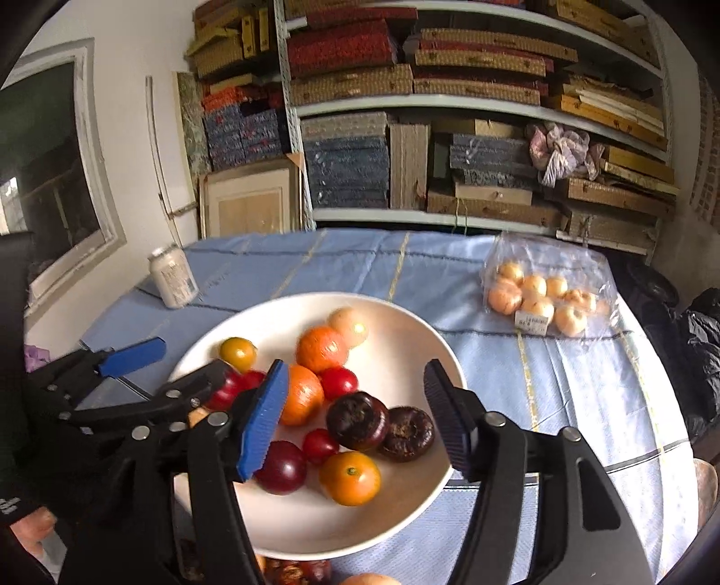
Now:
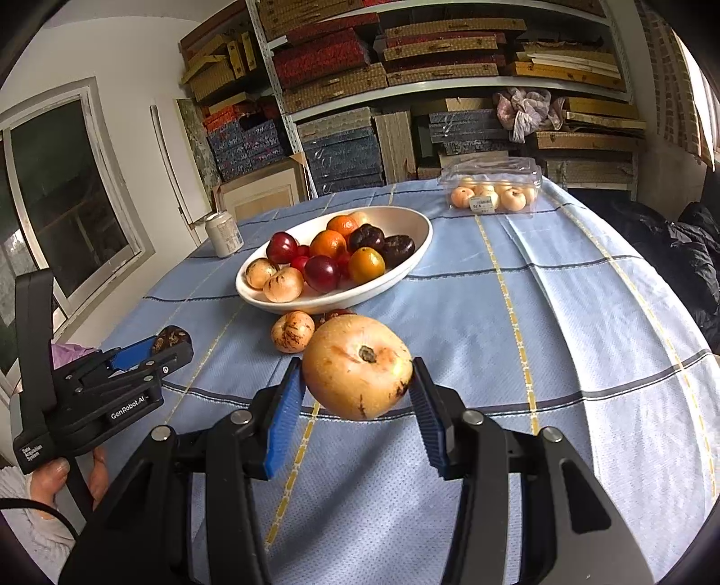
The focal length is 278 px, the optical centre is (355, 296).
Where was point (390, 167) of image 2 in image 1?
[397, 187]
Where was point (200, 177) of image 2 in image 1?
[187, 163]
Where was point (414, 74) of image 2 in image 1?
[445, 85]
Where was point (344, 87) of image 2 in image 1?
[361, 86]
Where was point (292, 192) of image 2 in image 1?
[283, 196]
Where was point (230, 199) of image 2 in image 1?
[215, 191]
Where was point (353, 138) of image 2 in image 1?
[361, 146]
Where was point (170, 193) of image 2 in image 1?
[151, 177]
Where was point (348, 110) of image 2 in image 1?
[362, 113]
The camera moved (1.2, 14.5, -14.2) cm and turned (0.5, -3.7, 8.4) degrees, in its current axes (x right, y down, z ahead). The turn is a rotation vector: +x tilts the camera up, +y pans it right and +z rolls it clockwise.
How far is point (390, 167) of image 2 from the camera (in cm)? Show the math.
In image 1: (397, 187)
Lens distortion: too large to triangulate
Depth ≈ 129.7 cm
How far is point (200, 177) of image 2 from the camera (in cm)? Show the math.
In image 1: (187, 163)
Lens distortion: too large to triangulate
Depth ≈ 141.7 cm
